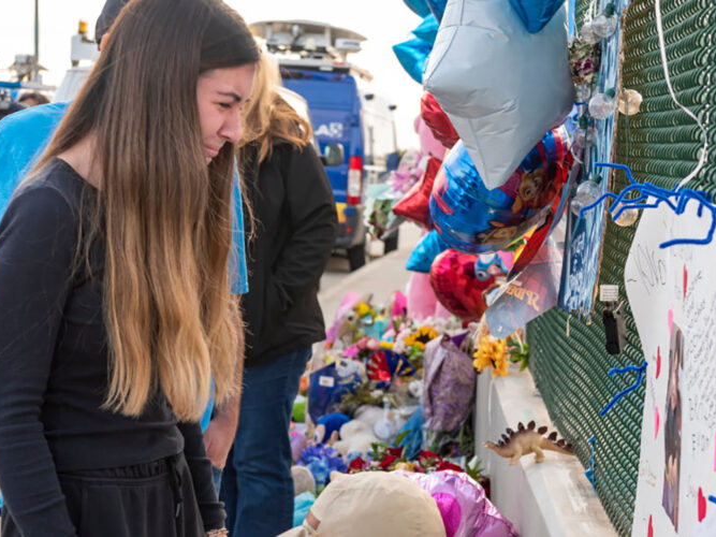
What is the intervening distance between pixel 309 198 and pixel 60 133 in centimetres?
174

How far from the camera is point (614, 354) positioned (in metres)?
2.03

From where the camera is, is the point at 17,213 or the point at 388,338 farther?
the point at 388,338

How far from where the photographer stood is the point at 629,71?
7.39 ft

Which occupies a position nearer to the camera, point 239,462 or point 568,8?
point 568,8

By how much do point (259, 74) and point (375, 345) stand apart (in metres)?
3.06

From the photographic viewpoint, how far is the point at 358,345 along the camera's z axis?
20.2ft

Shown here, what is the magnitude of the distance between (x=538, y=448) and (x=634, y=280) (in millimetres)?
1355

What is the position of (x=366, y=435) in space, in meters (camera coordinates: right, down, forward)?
(0.04, 0.85, 5.15)

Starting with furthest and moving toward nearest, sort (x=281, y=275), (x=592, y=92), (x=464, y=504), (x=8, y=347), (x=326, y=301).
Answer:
(x=326, y=301)
(x=281, y=275)
(x=464, y=504)
(x=592, y=92)
(x=8, y=347)

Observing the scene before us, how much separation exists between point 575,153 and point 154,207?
3.38 feet

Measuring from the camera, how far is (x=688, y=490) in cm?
124

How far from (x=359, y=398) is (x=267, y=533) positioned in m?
2.12

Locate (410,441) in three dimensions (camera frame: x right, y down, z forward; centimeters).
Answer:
(26, 86, 502)

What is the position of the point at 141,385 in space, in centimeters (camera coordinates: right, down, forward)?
(-37, 20, 173)

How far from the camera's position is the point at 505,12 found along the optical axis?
2048 millimetres

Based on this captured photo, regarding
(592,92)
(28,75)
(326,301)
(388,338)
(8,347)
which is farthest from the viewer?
(28,75)

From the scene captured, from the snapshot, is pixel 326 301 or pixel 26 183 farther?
pixel 326 301

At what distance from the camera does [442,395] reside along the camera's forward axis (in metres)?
4.72

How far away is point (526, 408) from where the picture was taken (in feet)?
11.9

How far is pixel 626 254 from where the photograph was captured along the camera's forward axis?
6.91 feet

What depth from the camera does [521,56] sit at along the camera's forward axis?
2.07 meters

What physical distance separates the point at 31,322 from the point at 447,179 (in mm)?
1292
